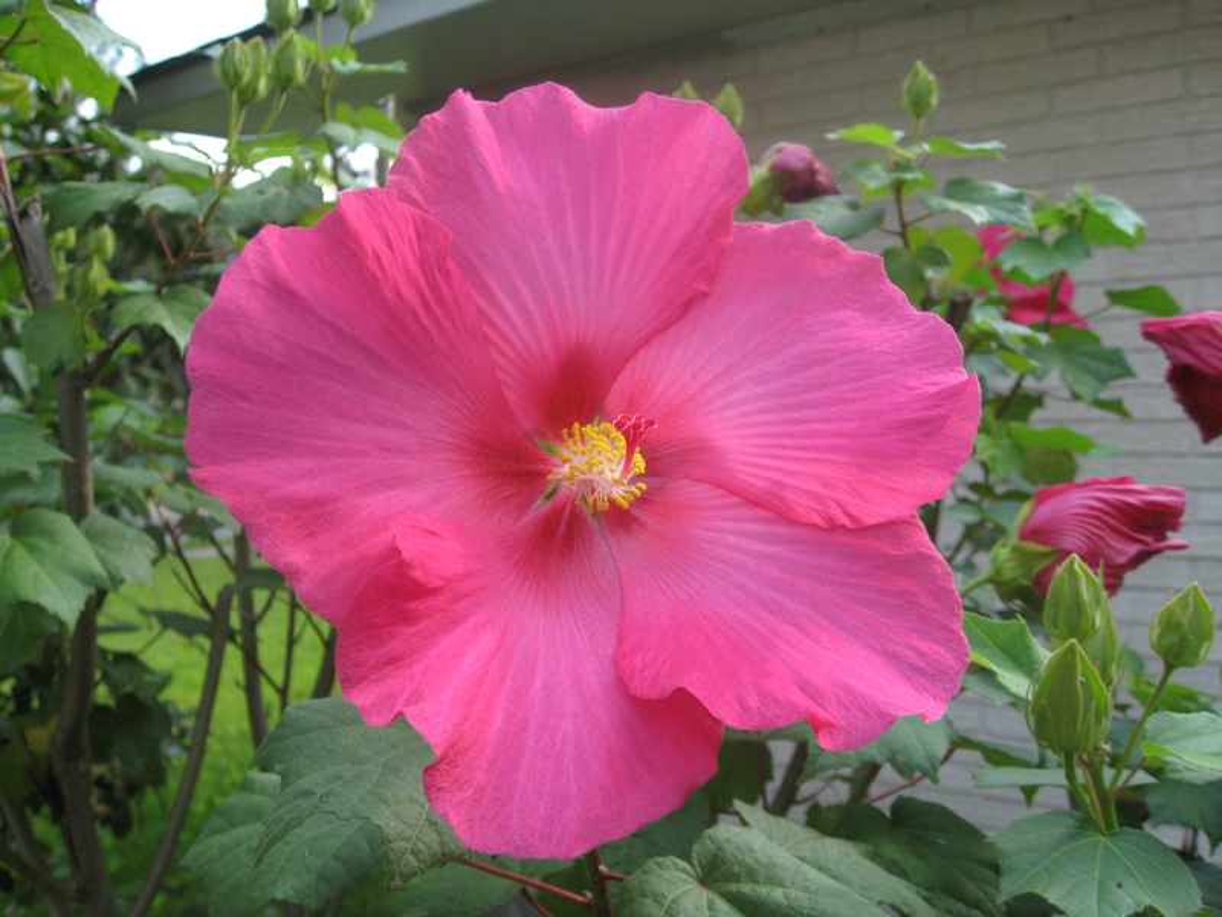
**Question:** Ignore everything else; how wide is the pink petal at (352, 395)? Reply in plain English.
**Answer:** roughly 6.1 cm

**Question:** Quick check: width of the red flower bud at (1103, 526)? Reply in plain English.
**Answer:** I'd say 2.7 cm.

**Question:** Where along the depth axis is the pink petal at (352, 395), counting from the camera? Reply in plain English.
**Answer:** That's 16.6 cm.

